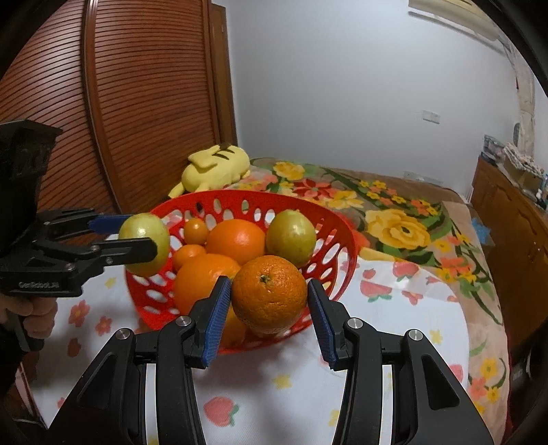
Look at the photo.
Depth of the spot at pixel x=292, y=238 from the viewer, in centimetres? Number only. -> 21.8
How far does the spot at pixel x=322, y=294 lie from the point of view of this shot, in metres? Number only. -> 0.098
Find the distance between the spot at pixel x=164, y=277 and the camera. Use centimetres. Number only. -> 22.9
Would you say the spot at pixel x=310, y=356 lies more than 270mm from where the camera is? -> No
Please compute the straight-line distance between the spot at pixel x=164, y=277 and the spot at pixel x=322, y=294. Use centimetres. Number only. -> 20.3
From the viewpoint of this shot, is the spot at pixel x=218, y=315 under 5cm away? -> No
